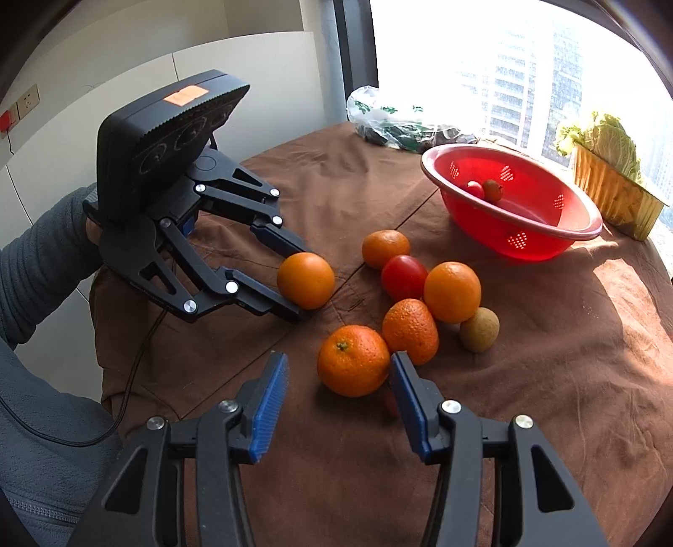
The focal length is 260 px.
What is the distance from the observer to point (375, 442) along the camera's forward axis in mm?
118

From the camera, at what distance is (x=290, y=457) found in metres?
0.116

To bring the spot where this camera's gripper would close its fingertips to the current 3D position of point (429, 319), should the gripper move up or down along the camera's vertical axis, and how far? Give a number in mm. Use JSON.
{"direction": "up", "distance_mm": 22}

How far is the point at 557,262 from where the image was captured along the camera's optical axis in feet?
0.597

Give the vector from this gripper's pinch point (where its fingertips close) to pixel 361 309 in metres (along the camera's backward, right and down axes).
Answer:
(-0.047, 0.015, -0.025)

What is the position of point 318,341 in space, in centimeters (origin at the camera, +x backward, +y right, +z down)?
(-16.3, -1.2, 3.1)

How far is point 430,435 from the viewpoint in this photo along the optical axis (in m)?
0.068

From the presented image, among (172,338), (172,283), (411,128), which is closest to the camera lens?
(172,283)

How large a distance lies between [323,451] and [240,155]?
60.0 cm

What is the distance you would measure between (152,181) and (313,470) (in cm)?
17.5

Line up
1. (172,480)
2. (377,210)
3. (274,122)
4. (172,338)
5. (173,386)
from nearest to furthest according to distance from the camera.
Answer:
(172,480), (173,386), (172,338), (377,210), (274,122)

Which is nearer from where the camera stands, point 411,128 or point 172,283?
point 172,283

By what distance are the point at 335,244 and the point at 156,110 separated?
0.575 ft

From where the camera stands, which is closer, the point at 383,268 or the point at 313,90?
the point at 383,268

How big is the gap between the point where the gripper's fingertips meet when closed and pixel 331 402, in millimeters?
27

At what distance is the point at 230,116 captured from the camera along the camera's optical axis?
43.4cm

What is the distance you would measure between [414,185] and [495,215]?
16.1cm

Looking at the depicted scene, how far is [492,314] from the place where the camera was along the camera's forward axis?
0.135 m

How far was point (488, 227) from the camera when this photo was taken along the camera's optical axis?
0.563 feet

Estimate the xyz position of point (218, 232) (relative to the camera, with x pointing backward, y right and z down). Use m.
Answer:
(-0.259, -0.131, -0.067)

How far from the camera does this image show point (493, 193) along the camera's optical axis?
0.797ft

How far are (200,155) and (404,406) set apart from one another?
211mm

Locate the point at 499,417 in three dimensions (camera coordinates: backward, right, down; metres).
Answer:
(-0.113, 0.093, 0.072)

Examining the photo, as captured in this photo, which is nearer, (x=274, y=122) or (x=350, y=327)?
(x=350, y=327)

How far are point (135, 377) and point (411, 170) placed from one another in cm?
39.1

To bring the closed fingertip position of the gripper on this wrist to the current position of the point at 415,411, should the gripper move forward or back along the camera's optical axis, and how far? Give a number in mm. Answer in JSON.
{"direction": "back", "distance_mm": 52}

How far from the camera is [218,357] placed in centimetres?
16.0
